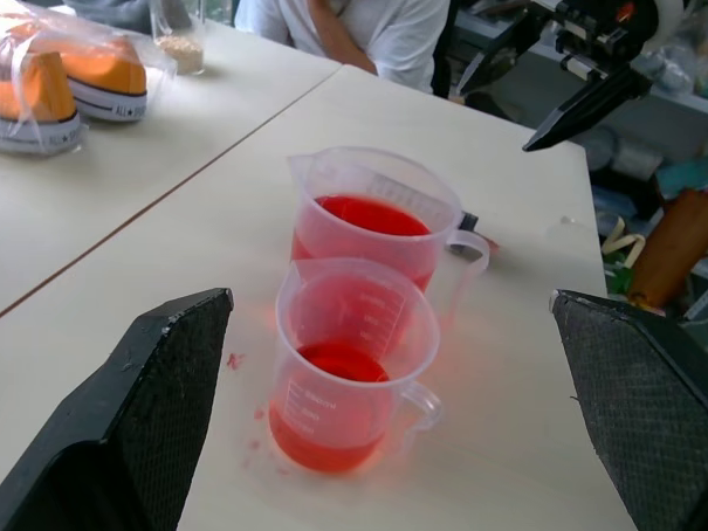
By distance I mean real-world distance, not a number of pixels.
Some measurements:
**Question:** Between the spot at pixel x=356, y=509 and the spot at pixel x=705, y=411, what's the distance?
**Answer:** 19.1 cm

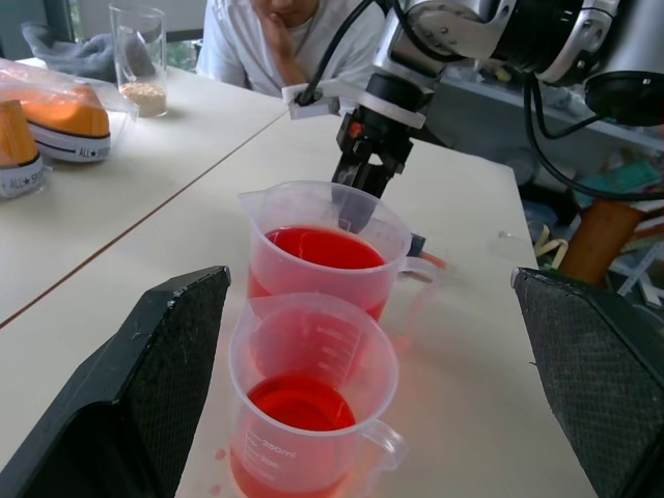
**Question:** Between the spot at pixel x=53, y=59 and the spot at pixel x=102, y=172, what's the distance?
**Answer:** 28.8 cm

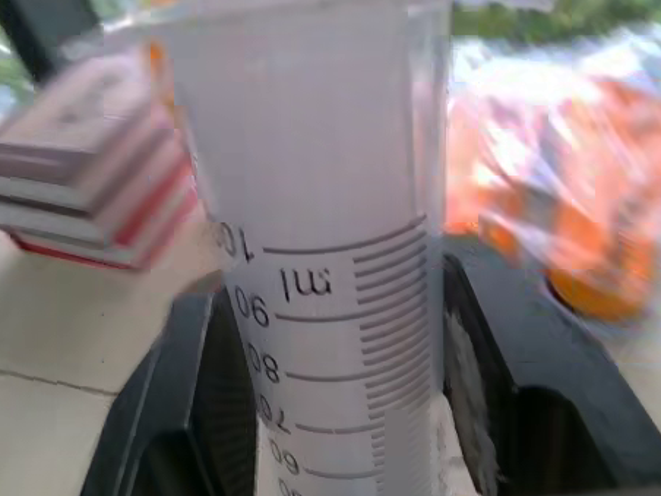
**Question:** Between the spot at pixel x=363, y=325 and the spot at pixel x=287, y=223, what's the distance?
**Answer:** 1.8 cm

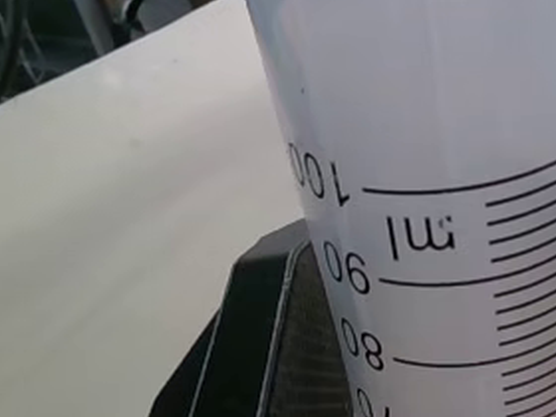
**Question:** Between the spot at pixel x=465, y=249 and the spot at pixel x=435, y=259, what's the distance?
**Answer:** 0.3 cm

